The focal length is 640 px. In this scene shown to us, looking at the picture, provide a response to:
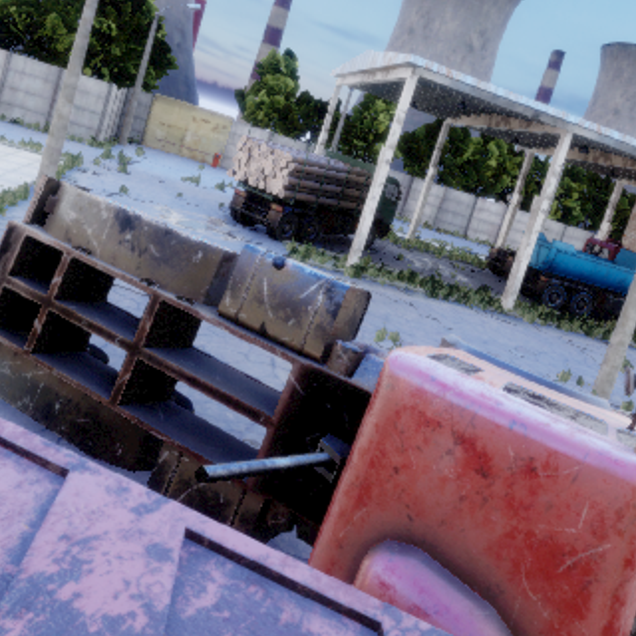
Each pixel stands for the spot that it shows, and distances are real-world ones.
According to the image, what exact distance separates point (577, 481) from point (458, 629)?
1012 mm

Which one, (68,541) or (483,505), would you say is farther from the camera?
(483,505)

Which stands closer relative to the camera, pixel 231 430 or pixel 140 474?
pixel 140 474

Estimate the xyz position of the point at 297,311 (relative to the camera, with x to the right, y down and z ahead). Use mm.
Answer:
(-201, -116, 6930)

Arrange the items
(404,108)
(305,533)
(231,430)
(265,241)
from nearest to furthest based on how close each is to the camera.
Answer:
(305,533) < (231,430) < (404,108) < (265,241)

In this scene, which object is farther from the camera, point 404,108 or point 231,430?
point 404,108

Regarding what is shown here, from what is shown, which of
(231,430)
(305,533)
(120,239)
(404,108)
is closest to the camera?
(305,533)

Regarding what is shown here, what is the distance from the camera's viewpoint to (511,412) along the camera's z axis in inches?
151

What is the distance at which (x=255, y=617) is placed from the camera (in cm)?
196

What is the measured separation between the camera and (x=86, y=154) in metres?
33.1

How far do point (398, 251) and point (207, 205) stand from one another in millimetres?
10393

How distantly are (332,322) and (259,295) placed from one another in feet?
3.08

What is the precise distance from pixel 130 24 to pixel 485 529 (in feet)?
144

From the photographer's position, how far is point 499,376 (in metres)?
4.78

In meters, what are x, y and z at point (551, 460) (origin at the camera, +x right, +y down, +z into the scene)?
(1.34, 0.79, 3.69)

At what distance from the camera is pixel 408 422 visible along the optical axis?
13.3 feet

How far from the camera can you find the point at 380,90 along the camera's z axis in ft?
108

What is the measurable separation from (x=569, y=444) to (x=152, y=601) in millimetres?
2611

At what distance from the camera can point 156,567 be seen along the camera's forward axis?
1979 mm

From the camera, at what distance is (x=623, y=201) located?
193ft

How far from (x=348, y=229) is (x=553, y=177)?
9.06m

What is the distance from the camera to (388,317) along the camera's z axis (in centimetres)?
1908

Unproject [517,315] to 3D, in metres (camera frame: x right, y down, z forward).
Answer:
(8.06, -0.22, 25.18)
